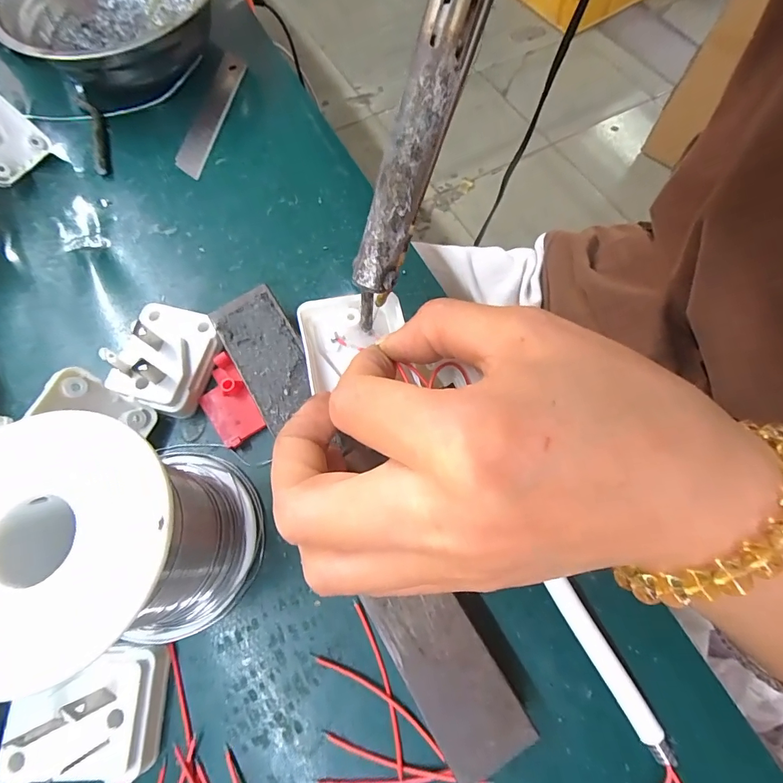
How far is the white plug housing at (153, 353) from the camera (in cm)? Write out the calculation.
Edge pixels: (100, 349), (202, 395)
Real size ≈ 4.9 cm
Size in pixels = √((202 − 100)² + (395 − 349)²) = 112 px
Focal length ≈ 410 px
Depth = focal length × real size / size in pixels = 410 × 4.9 / 112 = 17.9 cm
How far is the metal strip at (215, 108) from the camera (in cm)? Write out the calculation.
Edge pixels: (236, 56), (185, 173)
Real size ≈ 7.6 cm
Size in pixels = √((236 − 185)² + (173 − 56)²) = 128 px
Depth = focal length × real size / size in pixels = 410 × 7.6 / 128 = 24.3 cm
